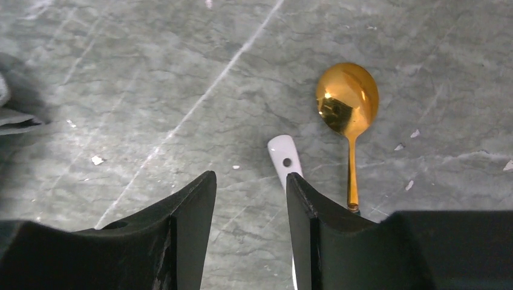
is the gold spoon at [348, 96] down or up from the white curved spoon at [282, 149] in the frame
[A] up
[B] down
[A] up
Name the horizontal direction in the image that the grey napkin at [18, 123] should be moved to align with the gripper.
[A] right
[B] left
[A] right
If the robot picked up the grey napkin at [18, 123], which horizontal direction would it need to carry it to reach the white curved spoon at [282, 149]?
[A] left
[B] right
[B] right
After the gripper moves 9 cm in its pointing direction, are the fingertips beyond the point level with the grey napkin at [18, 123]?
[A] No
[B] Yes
[B] Yes
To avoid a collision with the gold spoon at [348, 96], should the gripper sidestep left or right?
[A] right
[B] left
[B] left
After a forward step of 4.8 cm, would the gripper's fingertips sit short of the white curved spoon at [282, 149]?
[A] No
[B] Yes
[A] No
